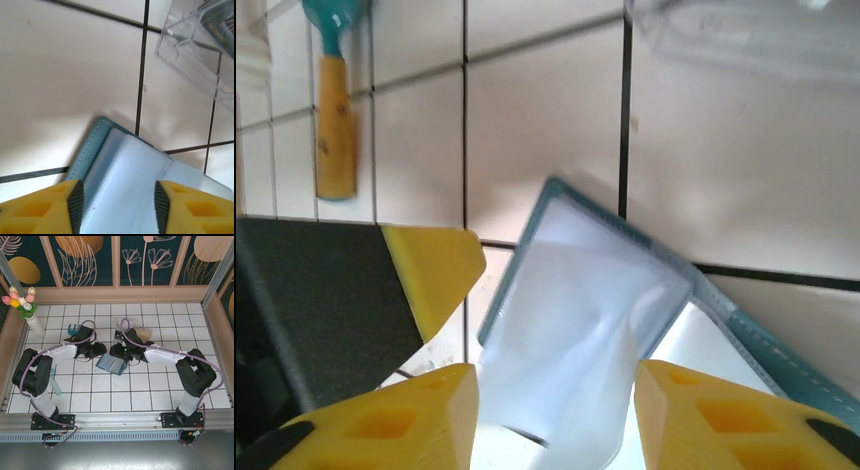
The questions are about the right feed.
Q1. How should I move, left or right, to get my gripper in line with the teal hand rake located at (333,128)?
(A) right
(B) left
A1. B

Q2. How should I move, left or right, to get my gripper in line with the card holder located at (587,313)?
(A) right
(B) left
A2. A

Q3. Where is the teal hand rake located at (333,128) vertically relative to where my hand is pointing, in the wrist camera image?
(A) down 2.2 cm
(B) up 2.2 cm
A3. B

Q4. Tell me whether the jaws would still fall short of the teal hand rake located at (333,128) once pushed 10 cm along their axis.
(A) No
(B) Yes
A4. B

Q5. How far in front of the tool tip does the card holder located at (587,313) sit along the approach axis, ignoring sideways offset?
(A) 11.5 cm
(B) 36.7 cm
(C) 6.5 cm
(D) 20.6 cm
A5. C

